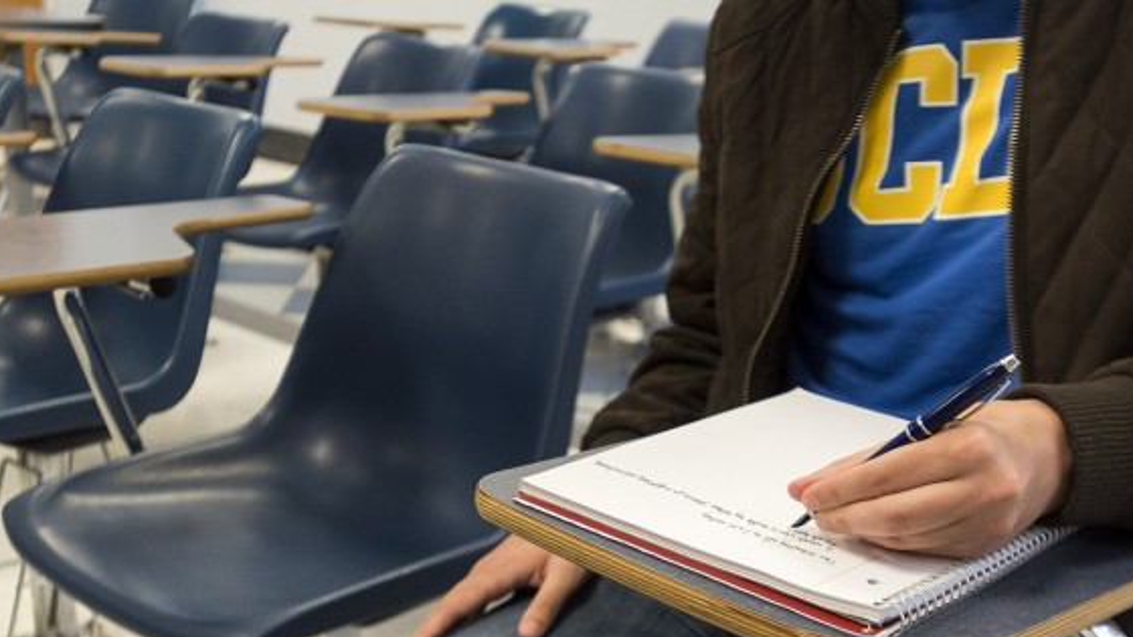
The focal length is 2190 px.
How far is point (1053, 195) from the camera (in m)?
1.263
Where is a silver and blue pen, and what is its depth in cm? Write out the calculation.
Position in the image: (949, 409)
Edge pixels: (792, 524), (1018, 360)
Size in the image = sqrt((1018 - 792)**2 + (524 - 360)**2) = 279 px
True size ~ 13.5 cm
Distance from the camera = focal length * true size / size in the image = 2190 * 13.5 / 279 = 106.0 cm
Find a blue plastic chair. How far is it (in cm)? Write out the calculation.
Position in the image: (357, 425)
Edge pixels: (126, 625), (612, 189)
Size in the image = sqrt((612 - 126)**2 + (625 - 189)**2) = 653 px
True size ~ 54.0 cm
Distance from the camera = focal length * true size / size in the image = 2190 * 54.0 / 653 = 181.1 cm
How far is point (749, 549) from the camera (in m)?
1.079
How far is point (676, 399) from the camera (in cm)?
153.0
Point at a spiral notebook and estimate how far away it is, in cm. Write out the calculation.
Position in the image: (755, 512)
Edge pixels: (529, 476), (1010, 569)
Size in the image = sqrt((1010 - 529)**2 + (569 - 476)**2) = 490 px
True size ~ 25.2 cm
Distance from the camera = focal length * true size / size in the image = 2190 * 25.2 / 490 = 112.6 cm
